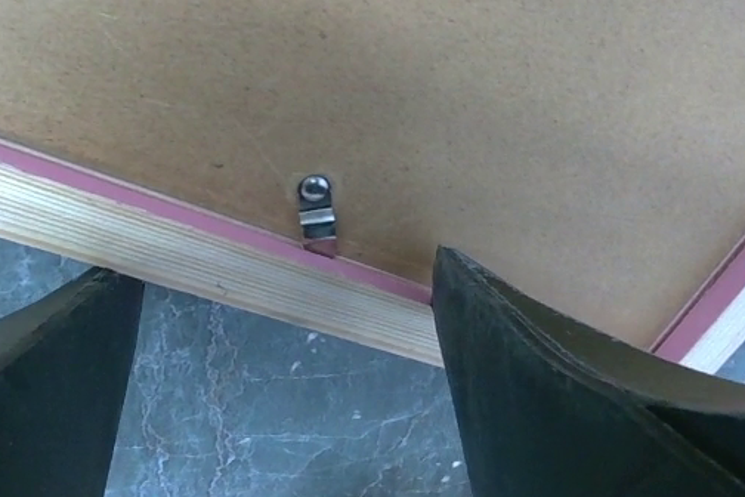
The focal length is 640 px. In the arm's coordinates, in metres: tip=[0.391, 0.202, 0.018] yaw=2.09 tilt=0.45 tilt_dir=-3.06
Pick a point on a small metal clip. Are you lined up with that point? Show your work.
Small metal clip: at (318, 219)
Where the gripper would land: (286, 262)
Error right in the picture ≈ 0.007 m
Error up in the picture ≈ 0.013 m
Picture right, in the arm's axes = (cos(yaw), sin(yaw)) = (cos(2.09), sin(2.09)) = (-0.496, 0.868)
Picture up, in the arm's axes = (-sin(yaw), cos(yaw)) = (-0.868, -0.496)
Move = error right · picture right + error up · picture up = 0.007 · (-0.496, 0.868) + 0.013 · (-0.868, -0.496) = (-0.015, 0.000) m
Goal = tip + move = (0.391, 0.202) + (-0.015, 0.000) = (0.376, 0.202) m
Distance to move = √((-0.015)² + 0.000²) = 0.015 m
Lined up (within 0.02 m)? 0.015 < 0.02, so yes
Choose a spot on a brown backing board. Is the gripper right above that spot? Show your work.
Brown backing board: at (549, 30)
Where the gripper would land: (286, 262)
Error right in the picture ≈ 0.055 m
Error up in the picture ≈ 0.052 m
Picture right, in the arm's axes = (cos(yaw), sin(yaw)) = (cos(2.09), sin(2.09)) = (-0.496, 0.868)
Picture up, in the arm's axes = (-sin(yaw), cos(yaw)) = (-0.868, -0.496)
Move = error right · picture right + error up · picture up = 0.055 · (-0.496, 0.868) + 0.052 · (-0.868, -0.496) = (-0.072, 0.022) m
Goal = tip + move = (0.391, 0.202) + (-0.072, 0.022) = (0.319, 0.224) m
Distance to move = √((-0.072)² + 0.022²) = 0.075 m
Lined up (within 0.02 m)? 0.075 ≥ 0.02, so no
